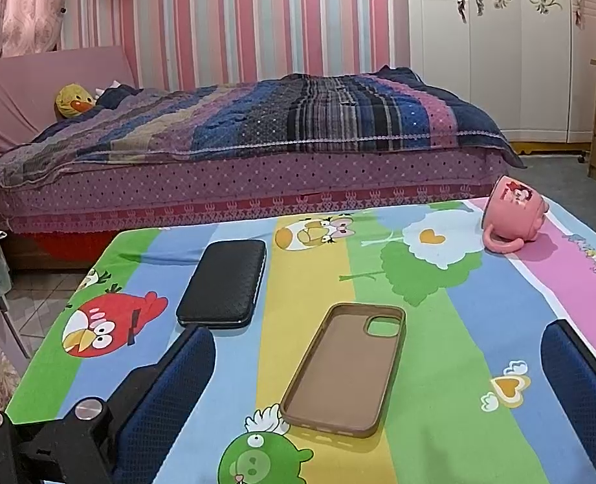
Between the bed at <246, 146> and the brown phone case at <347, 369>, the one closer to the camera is the brown phone case.
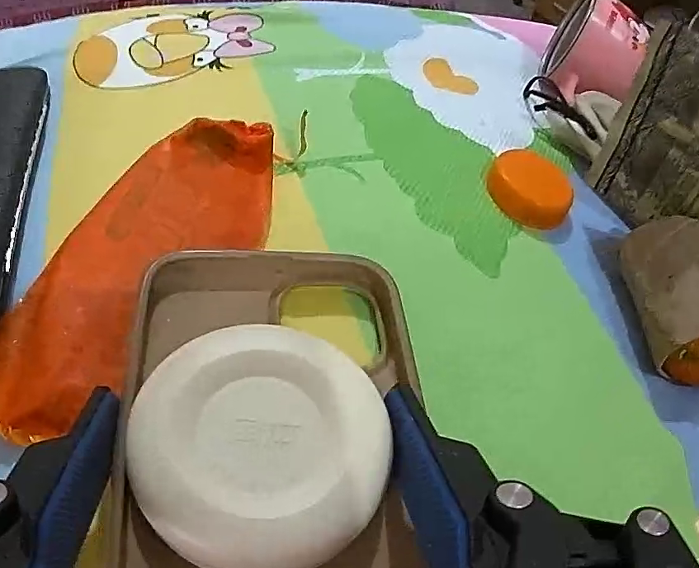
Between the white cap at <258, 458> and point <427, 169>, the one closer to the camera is the white cap at <258, 458>.
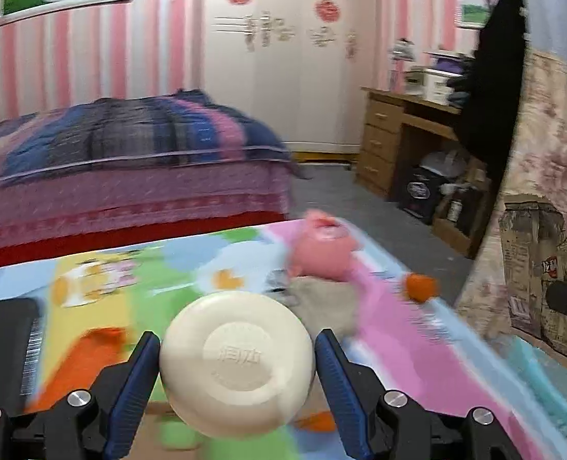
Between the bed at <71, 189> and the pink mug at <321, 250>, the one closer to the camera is the pink mug.
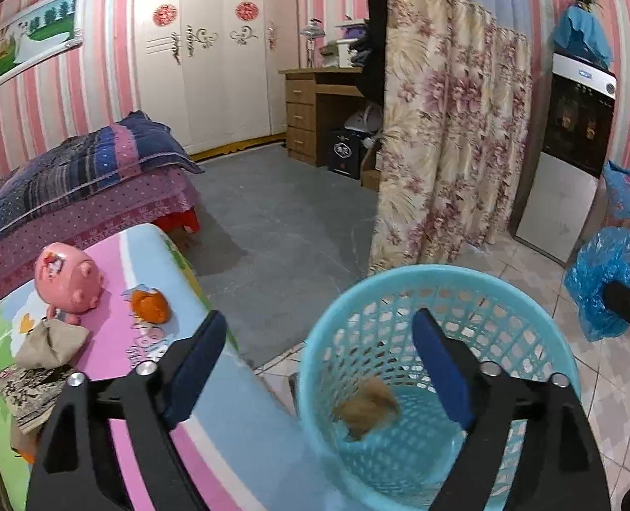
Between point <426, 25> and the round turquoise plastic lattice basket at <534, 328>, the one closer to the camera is the round turquoise plastic lattice basket at <534, 328>.
